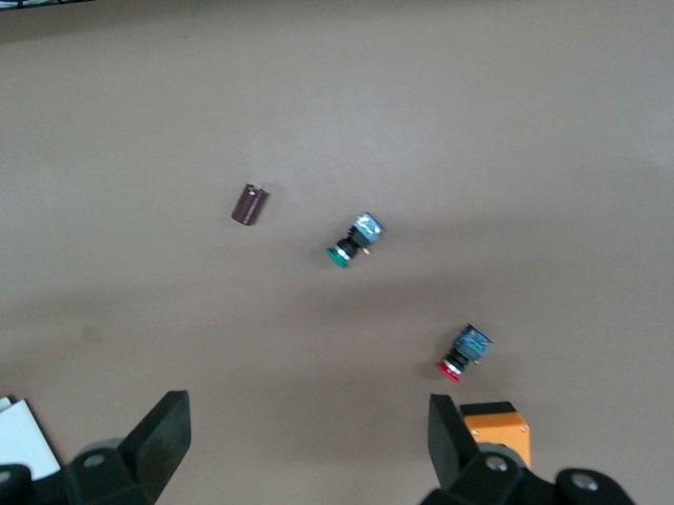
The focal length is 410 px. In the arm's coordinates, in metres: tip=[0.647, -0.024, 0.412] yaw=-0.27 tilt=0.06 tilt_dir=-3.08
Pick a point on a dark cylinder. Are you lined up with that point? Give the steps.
Dark cylinder: pixel (254, 197)
Spot straight below the gripper: (344, 260)
Gap right in the picture ≈ -0.118 m
Gap up in the picture ≈ 0.085 m
Picture right, in the arm's axes = (cos(yaw), sin(yaw)) = (cos(-0.27), sin(-0.27)) = (0.964, -0.267)
Picture up, in the arm's axes = (-sin(yaw), cos(yaw)) = (0.267, 0.964)
Move = gap right · picture right + gap up · picture up = -0.118 · (0.964, -0.267) + 0.085 · (0.267, 0.964) = (-0.091, 0.113) m
New position = tip + move = (0.647, -0.024) + (-0.091, 0.113) = (0.556, 0.089) m
Distance to move = √((-0.091)² + 0.113²) = 0.145 m
Lined up (within 0.02 m)? 0.145 ≥ 0.02, so no
